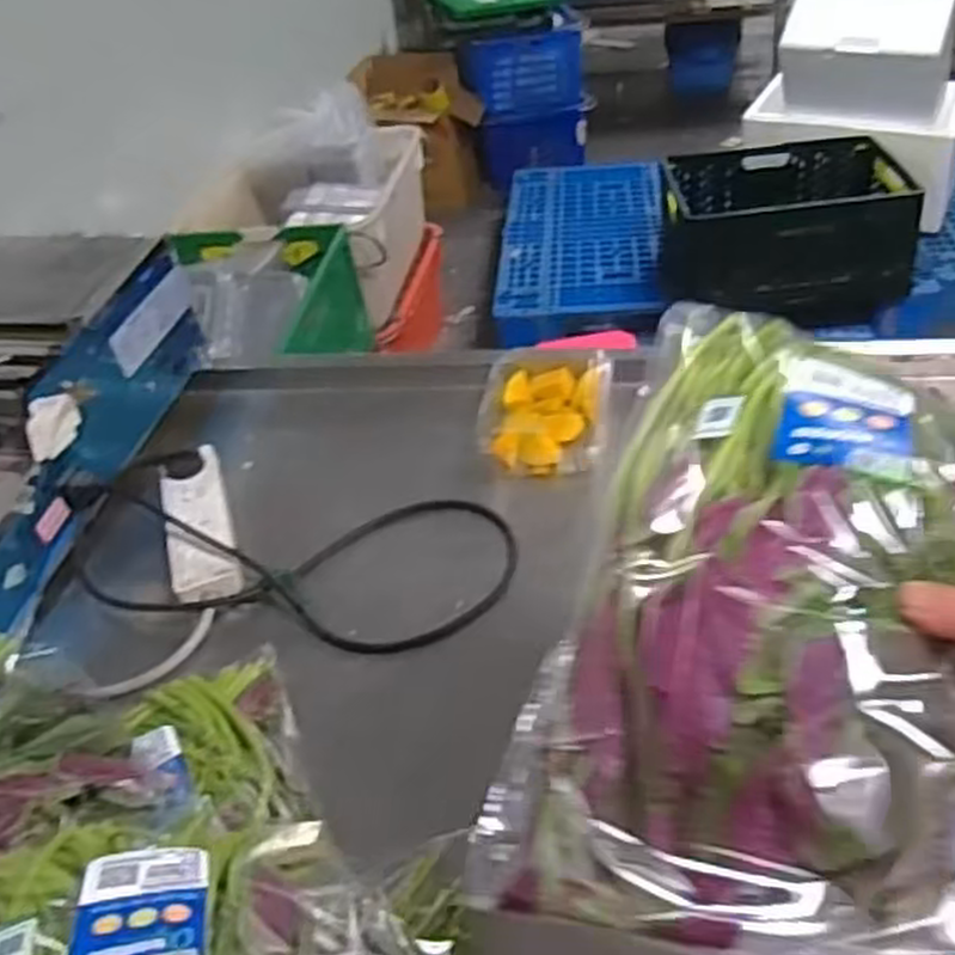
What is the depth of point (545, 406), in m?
0.955
